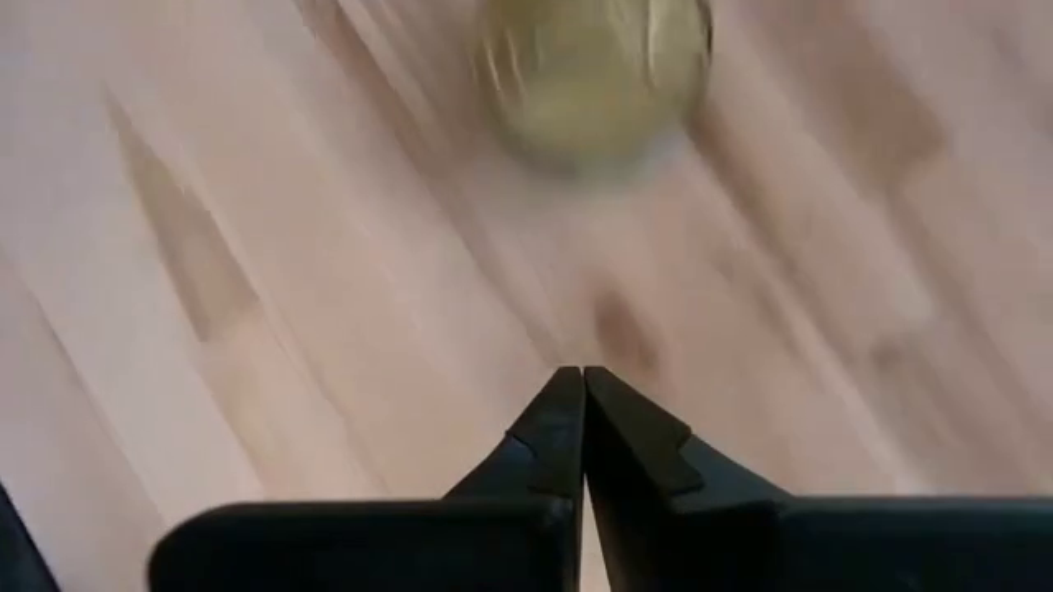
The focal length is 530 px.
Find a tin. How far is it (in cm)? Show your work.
Position in the image: (594, 60)
Edges: (482, 87), (705, 87)
Size in the image = 705 - 482 = 223 px
True size ~ 9.0 cm
Distance = focal length * true size / size in the image = 530 * 9.0 / 223 = 21.4 cm
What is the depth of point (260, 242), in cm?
21.9
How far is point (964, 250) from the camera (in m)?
0.20
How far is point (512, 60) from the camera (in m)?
0.22
